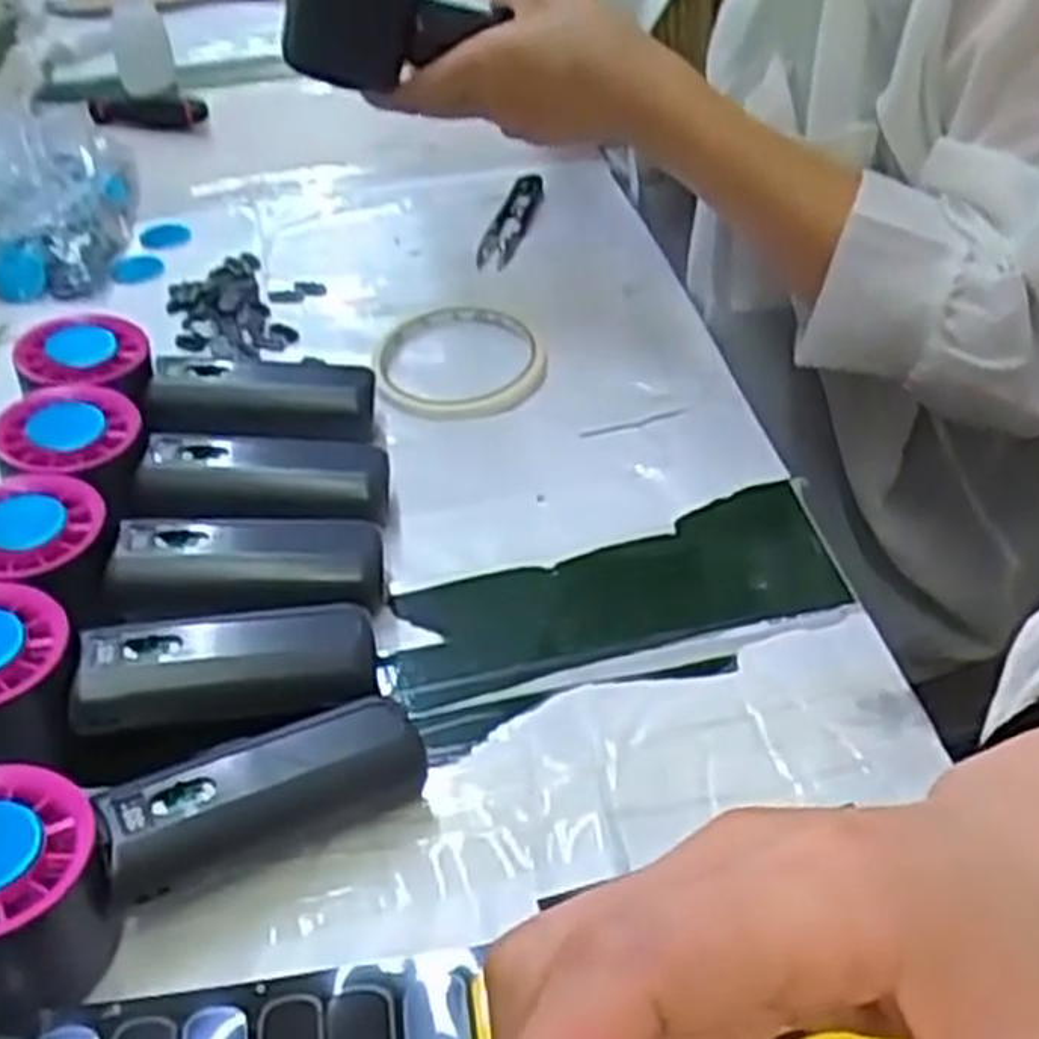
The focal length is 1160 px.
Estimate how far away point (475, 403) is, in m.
0.575
